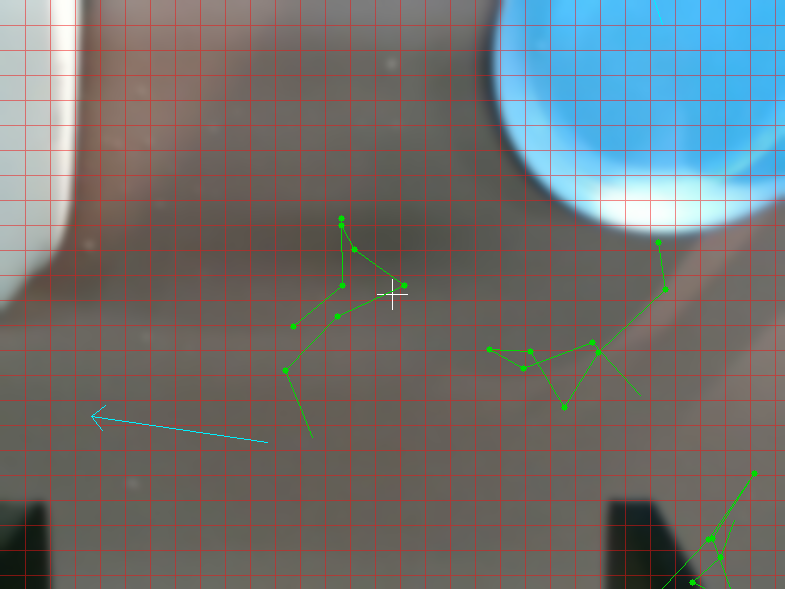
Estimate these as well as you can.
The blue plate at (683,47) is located 409 mm from the end effector's fingertips.
